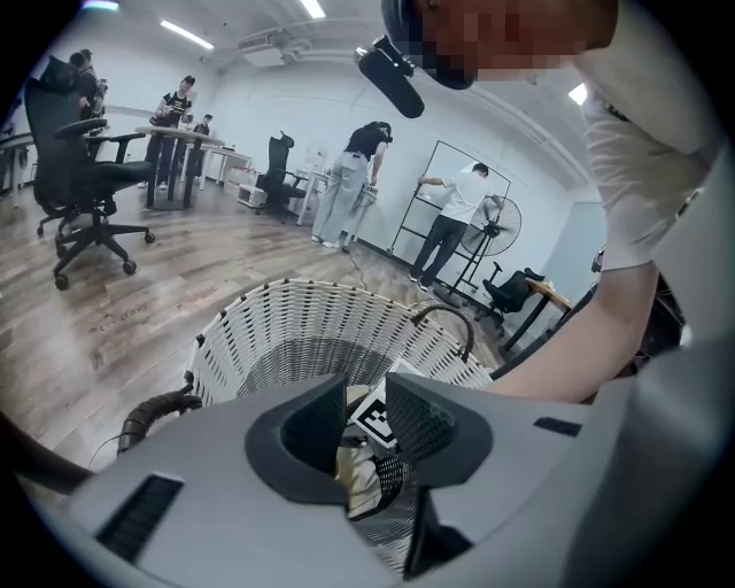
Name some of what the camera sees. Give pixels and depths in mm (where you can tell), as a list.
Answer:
- basket [287, 322]: 296 mm
- garment rack [428, 202]: 2083 mm
- office chair [80, 173]

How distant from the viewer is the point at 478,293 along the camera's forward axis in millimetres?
2606

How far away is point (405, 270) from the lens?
249.3 centimetres

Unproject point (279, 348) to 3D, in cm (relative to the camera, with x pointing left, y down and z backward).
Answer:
(16.9, 10.8, -30.7)

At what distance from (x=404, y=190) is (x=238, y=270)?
2.417 m

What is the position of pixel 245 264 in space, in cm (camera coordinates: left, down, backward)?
(72.4, -16.7, -90.3)

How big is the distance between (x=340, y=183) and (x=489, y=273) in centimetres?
255.4

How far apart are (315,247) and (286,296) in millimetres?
1514

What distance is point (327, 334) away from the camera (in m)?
0.363

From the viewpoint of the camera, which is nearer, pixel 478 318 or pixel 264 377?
pixel 264 377

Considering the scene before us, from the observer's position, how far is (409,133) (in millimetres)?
2019

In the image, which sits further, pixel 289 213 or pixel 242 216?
pixel 289 213

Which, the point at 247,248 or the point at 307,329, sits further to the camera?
the point at 247,248

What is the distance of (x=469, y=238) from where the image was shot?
6.607ft

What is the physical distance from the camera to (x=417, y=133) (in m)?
2.001

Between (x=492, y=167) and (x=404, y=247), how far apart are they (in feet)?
6.302

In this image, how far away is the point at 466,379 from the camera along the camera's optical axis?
0.261 metres

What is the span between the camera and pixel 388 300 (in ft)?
1.122
